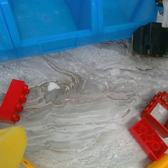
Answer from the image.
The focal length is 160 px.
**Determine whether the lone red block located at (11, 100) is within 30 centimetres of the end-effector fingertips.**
Yes.

